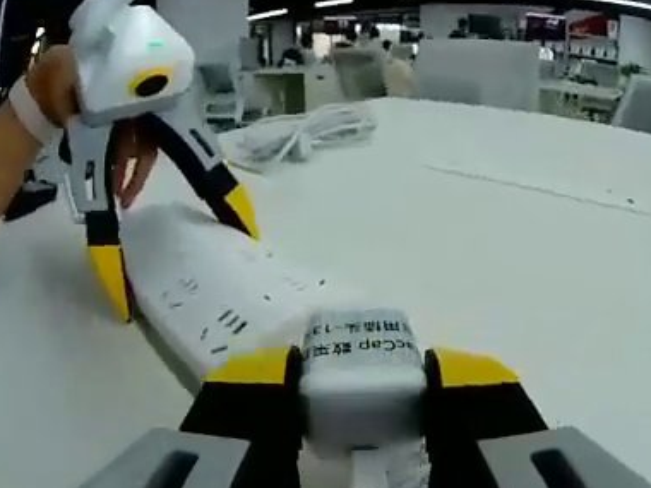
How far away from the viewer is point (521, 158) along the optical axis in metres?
0.455

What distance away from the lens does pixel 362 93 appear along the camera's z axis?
2.035 m

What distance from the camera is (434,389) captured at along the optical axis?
9.0cm

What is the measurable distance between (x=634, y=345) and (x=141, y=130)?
1.225 ft

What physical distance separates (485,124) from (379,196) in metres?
0.450

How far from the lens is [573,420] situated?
0.124m

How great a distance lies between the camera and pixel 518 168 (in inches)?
16.48

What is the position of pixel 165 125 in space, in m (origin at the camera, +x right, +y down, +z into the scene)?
(-0.124, -0.085, 0.245)

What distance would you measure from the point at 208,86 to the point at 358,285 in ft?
10.606

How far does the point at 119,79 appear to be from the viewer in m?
0.174

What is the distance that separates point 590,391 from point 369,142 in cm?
49.8

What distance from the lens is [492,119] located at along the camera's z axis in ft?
2.356

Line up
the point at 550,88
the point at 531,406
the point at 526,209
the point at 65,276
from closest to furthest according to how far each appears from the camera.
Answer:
1. the point at 531,406
2. the point at 65,276
3. the point at 526,209
4. the point at 550,88

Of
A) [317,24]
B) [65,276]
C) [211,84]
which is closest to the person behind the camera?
[65,276]

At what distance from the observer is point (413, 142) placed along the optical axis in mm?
551

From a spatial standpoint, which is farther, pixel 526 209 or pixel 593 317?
pixel 526 209

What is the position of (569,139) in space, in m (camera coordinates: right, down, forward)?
(0.463, -0.188, 0.553)

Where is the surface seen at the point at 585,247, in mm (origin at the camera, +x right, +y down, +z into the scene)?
(212, 10, 243)

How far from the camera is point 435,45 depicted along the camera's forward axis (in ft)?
3.663

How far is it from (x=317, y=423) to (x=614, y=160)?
60.3cm

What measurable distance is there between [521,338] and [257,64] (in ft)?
14.364

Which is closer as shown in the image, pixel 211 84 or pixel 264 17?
pixel 211 84
